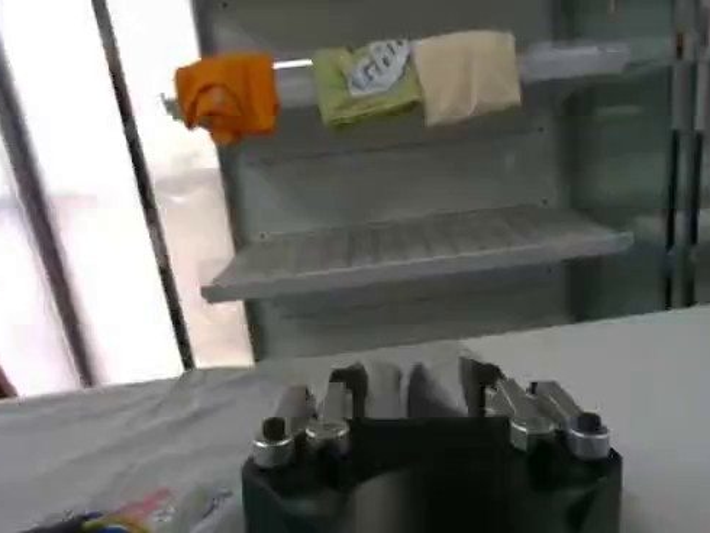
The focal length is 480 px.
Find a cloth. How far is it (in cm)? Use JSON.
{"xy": [467, 60], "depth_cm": 89.8}
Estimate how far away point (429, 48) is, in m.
0.90
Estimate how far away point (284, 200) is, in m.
1.31
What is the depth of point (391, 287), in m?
1.36
